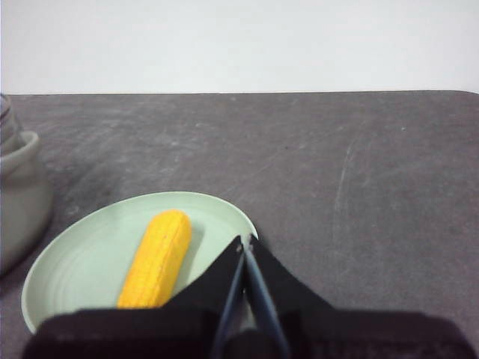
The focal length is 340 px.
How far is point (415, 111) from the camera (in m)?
0.626
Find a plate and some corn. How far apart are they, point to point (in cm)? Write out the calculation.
Plate: pixel (83, 262), depth: about 32.9 cm
Corn: pixel (158, 258), depth: about 27.9 cm
Difference across the image: about 8.7 cm
Depth difference = 32.9 - 27.9 = 5.0 cm
Straight-line distance = sqrt(difference across the image^2 + depth difference^2) = sqrt(8.7^2 + 5.0^2) = 10.0 cm
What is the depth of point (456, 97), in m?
0.684
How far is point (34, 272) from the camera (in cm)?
29.2
